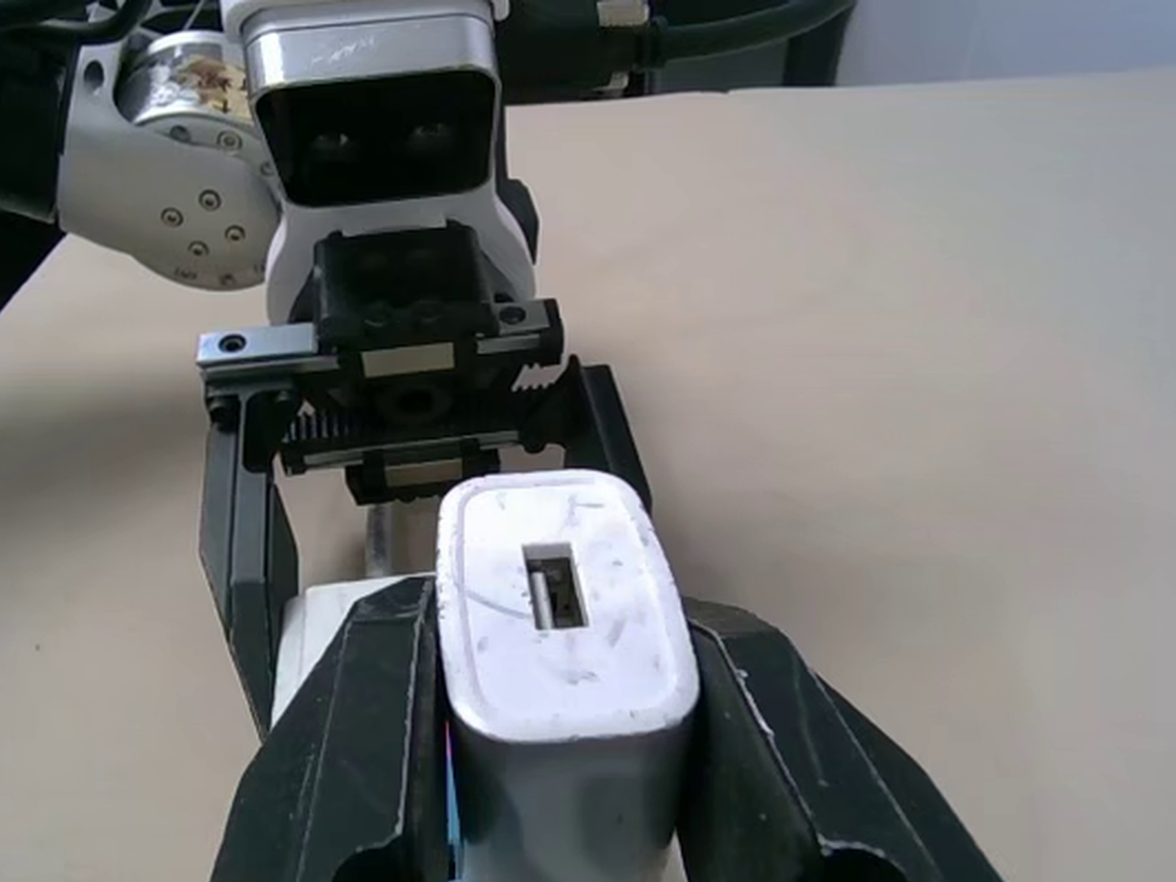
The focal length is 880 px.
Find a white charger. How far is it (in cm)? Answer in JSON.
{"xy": [564, 639], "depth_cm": 7.9}
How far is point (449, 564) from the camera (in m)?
0.09
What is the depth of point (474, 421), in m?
0.20
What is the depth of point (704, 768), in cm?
7.8
